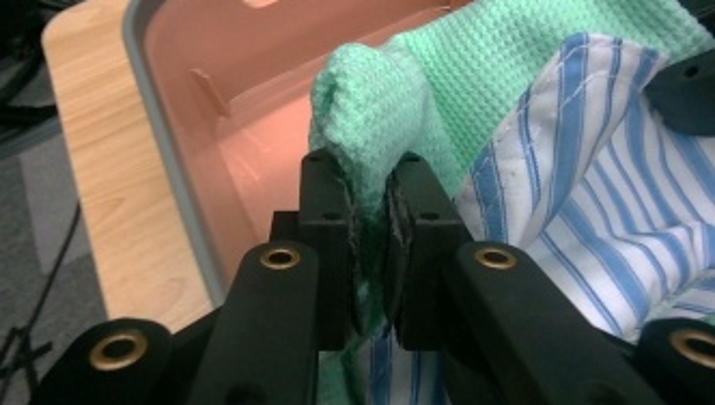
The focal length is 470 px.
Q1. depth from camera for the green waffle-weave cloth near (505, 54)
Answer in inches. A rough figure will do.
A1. Estimated at 5in.

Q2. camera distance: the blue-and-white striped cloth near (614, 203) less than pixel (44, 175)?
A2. Yes.

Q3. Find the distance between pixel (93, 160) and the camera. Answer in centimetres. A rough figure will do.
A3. Close to 27cm.

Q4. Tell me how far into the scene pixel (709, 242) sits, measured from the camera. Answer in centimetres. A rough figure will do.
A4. Looks like 12cm.

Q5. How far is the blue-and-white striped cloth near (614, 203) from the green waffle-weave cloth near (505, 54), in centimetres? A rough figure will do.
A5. About 5cm.

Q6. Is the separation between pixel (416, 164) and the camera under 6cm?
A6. No.

